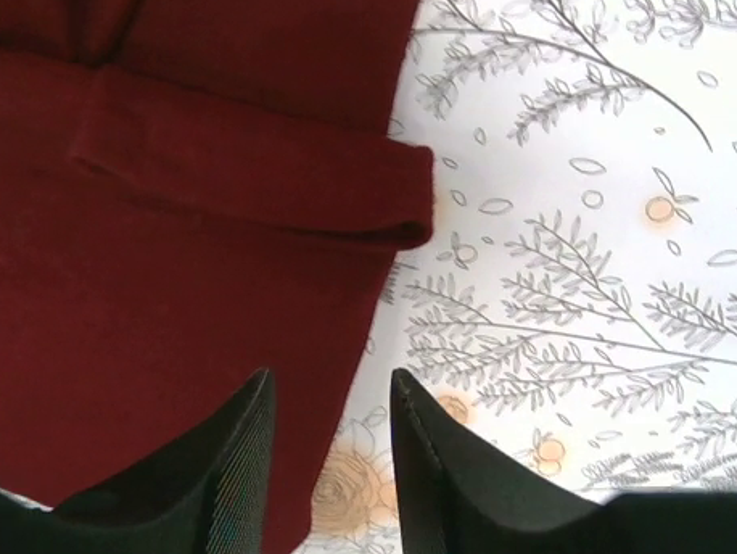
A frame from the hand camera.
Measured from the camera, pixel 433,292 is twenty-three centimetres away.
Of pixel 243,50 and pixel 76,466, the one farther from the camera is pixel 76,466.
The camera's distance to pixel 327,339 comes out to twenty-two centimetres.
Seen from the camera, pixel 345,501 lies at a depth of twenty-five centimetres.
Of the two, pixel 338,530 and pixel 174,511, the one nearest the camera is pixel 174,511.
